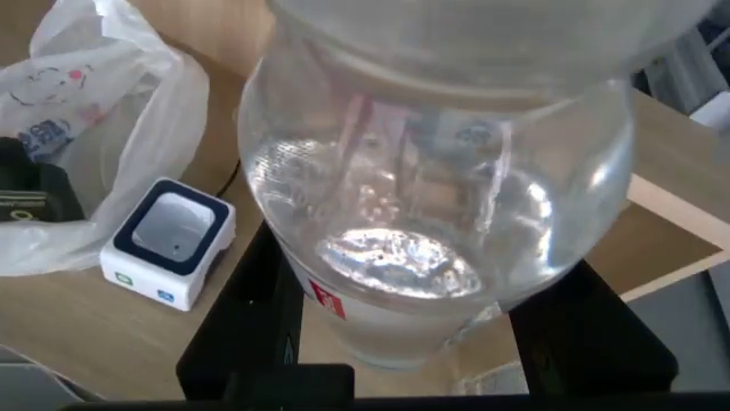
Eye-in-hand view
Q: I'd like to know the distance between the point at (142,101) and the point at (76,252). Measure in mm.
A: about 245 millimetres
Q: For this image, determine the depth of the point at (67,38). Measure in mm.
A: about 442 millimetres
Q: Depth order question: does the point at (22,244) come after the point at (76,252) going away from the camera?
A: no
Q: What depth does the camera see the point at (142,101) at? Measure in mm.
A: about 508 millimetres
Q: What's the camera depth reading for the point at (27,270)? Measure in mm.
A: about 343 millimetres
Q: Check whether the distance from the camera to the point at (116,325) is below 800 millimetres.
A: yes
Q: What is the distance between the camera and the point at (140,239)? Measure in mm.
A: about 377 millimetres
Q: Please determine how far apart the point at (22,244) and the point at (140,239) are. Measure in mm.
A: about 92 millimetres
